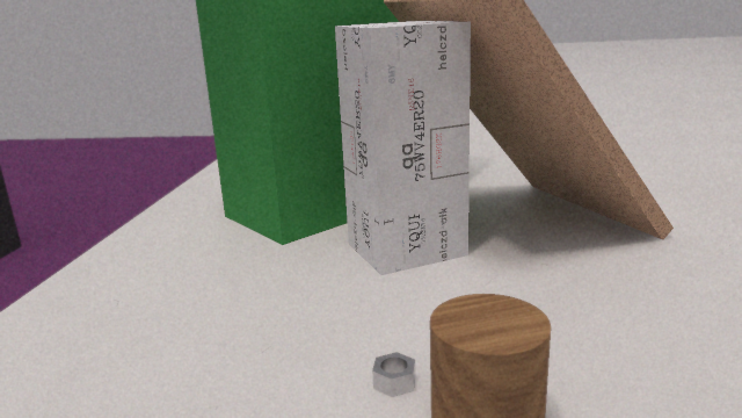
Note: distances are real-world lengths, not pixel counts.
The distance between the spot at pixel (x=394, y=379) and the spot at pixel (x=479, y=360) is 41 millimetres.
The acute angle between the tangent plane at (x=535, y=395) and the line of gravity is 0°.
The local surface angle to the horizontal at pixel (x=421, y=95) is 90°.
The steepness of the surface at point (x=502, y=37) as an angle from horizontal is 49°.
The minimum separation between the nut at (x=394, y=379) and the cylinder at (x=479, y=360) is 8 millimetres.
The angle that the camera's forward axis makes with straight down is 71°.
